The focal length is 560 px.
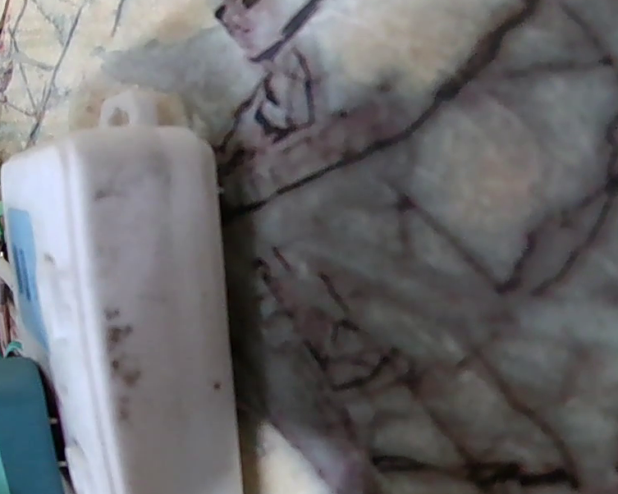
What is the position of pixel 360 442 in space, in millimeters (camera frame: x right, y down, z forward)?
(10, 35, 94)

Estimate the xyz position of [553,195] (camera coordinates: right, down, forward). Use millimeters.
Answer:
(31, -6, 63)

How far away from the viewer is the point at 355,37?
0.08 meters

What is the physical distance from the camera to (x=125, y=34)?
13.4 centimetres

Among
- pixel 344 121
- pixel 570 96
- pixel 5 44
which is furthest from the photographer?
pixel 5 44

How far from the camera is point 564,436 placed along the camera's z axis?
0.07 m

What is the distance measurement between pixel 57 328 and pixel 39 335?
0.059ft

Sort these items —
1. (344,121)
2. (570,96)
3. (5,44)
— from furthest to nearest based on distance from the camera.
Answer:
1. (5,44)
2. (344,121)
3. (570,96)

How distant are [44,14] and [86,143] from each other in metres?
0.14

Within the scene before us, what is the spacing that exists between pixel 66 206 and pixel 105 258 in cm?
1.1

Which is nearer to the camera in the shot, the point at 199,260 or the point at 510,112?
the point at 510,112

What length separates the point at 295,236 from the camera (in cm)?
9.8

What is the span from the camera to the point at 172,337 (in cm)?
9.6

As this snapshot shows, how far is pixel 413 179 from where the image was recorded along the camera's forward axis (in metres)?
0.08

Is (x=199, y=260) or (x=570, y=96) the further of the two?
(x=199, y=260)

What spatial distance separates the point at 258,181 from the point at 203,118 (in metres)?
0.02

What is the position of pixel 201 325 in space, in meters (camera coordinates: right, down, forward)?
(-0.020, 0.015, 0.100)

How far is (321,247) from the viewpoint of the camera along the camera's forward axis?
3.71 inches

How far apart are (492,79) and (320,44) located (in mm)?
32

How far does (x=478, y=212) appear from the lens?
0.235ft

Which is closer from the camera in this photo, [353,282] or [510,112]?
[510,112]

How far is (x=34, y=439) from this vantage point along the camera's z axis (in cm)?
11.1

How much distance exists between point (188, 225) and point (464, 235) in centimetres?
4.8
